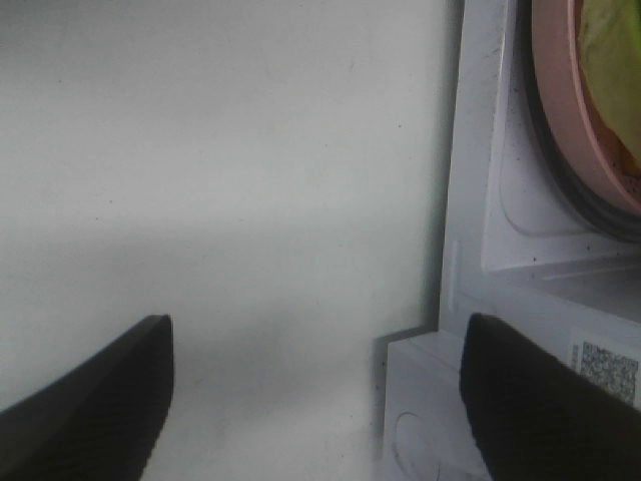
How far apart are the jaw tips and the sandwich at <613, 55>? 21.2 cm
